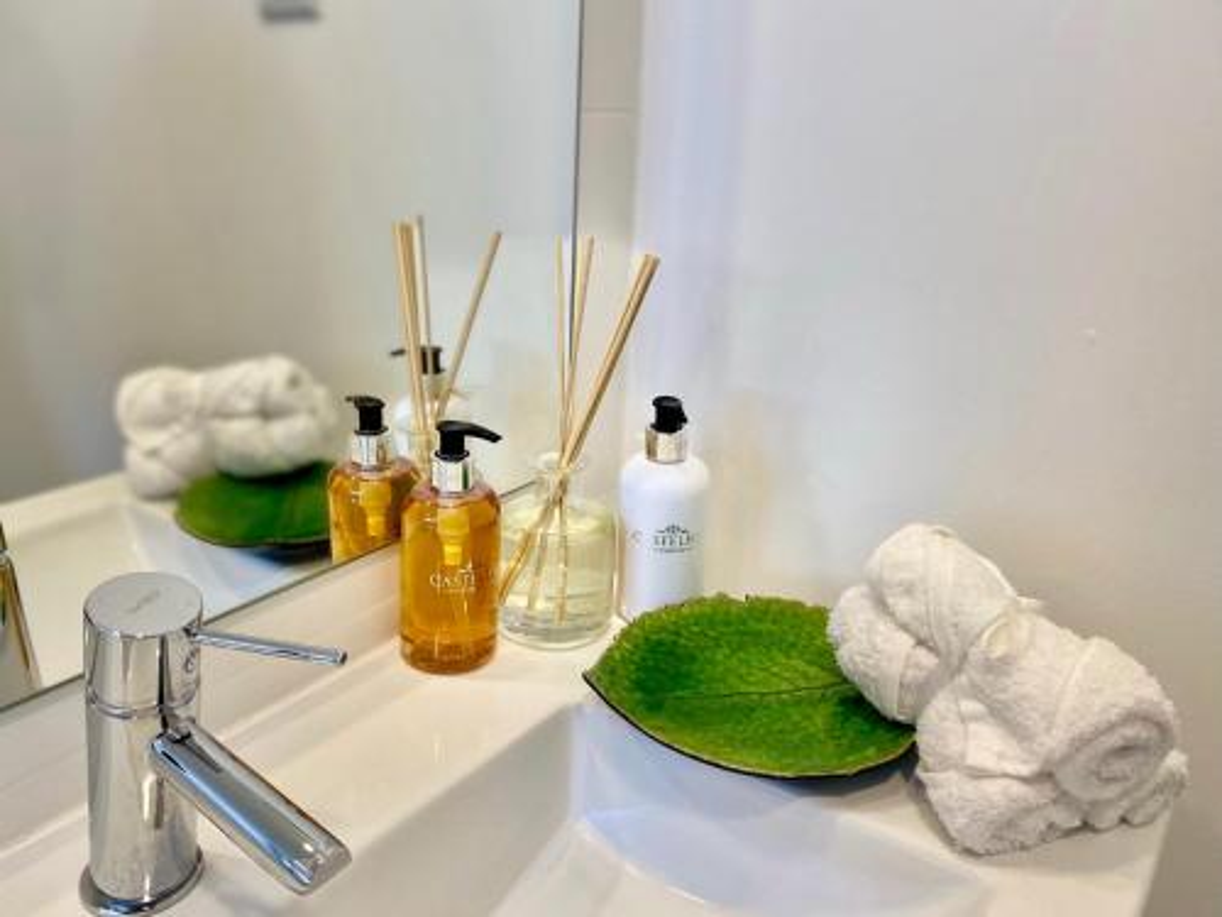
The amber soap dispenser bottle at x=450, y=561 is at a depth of 1.03 m.
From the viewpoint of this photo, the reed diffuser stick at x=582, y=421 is 1.08 m away.
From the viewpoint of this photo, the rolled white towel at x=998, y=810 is 0.89 m away.
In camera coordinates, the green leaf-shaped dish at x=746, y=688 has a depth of 1.03 m.
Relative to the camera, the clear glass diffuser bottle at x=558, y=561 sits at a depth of 1.11 m.
